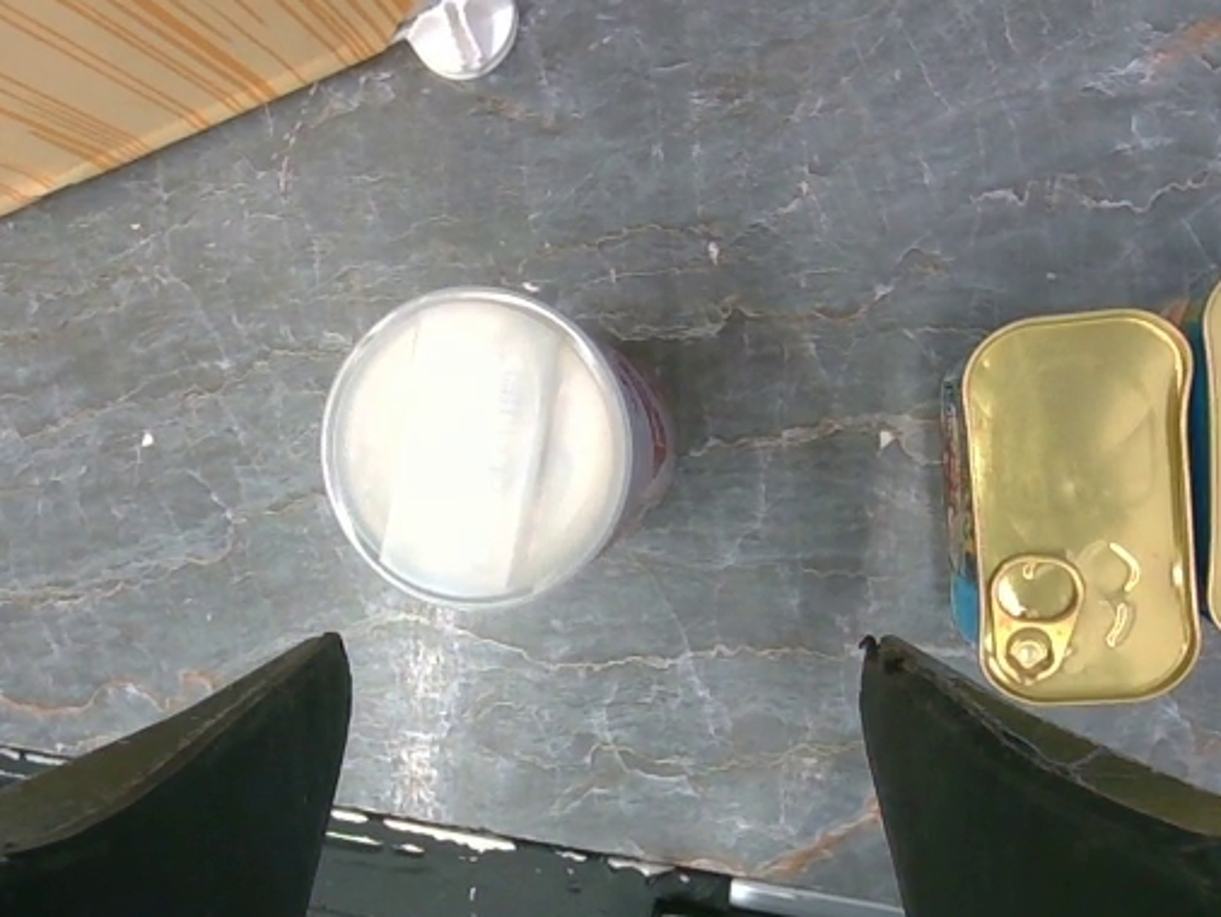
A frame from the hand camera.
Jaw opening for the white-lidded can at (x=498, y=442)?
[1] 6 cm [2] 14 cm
[1]

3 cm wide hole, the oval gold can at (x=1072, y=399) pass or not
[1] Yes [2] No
[2]

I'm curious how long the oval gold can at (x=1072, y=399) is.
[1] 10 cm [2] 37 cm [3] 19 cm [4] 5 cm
[1]

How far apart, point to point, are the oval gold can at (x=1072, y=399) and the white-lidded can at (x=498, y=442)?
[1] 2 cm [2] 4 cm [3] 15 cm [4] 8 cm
[3]

